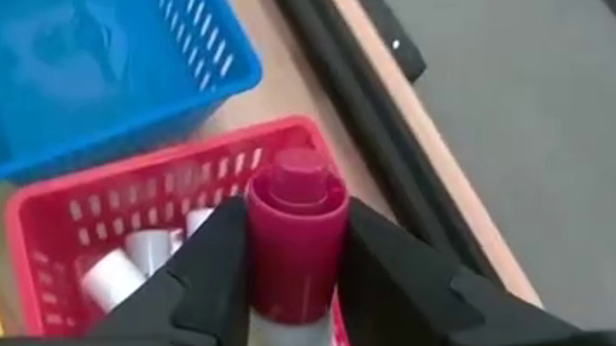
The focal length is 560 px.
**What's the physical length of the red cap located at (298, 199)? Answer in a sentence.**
It measures roughly 1.2 in.

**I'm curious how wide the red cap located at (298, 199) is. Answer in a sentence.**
It measures about 0.6 in.

